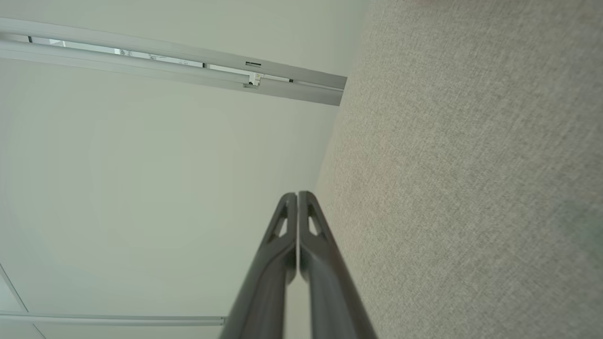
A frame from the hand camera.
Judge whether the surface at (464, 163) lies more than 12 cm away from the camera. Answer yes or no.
Yes.
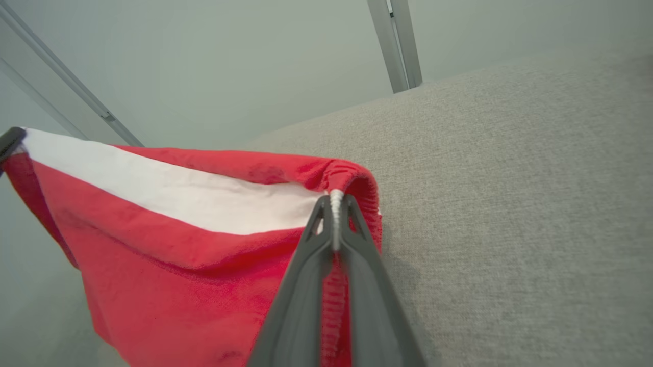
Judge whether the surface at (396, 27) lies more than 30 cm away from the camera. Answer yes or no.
Yes.
